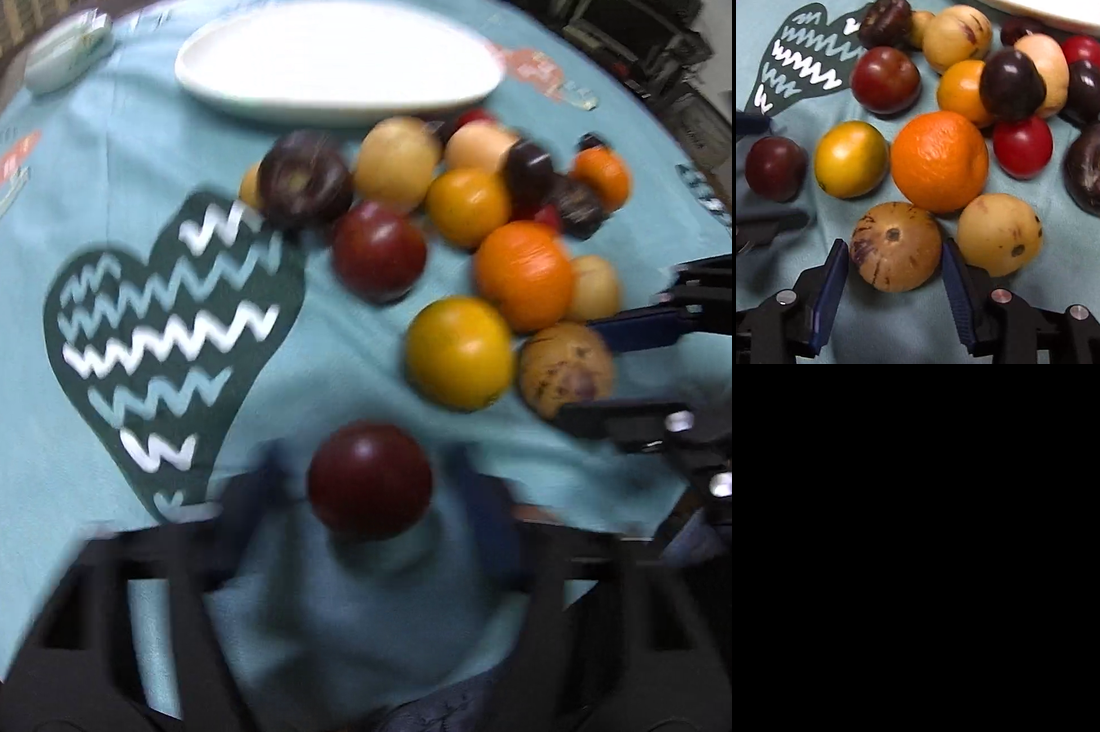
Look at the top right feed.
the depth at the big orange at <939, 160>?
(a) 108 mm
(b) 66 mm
a
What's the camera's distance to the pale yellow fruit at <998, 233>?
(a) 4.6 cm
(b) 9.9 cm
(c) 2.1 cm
b
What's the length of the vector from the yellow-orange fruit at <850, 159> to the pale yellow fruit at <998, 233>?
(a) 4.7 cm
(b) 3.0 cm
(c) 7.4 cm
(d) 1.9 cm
c
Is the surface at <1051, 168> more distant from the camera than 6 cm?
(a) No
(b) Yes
b
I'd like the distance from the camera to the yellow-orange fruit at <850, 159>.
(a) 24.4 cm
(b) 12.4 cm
b
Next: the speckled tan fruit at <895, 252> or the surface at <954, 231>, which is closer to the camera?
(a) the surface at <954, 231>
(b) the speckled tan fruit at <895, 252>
b
